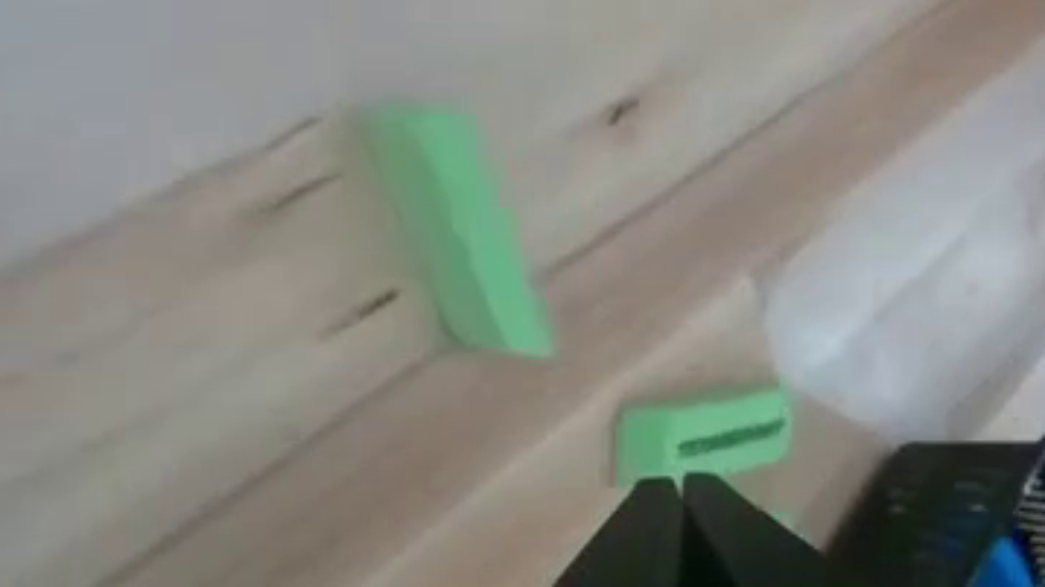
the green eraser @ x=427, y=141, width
~2 centimeters.
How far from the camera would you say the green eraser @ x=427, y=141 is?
~18 centimeters.
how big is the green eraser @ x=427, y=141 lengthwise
~5 centimeters.
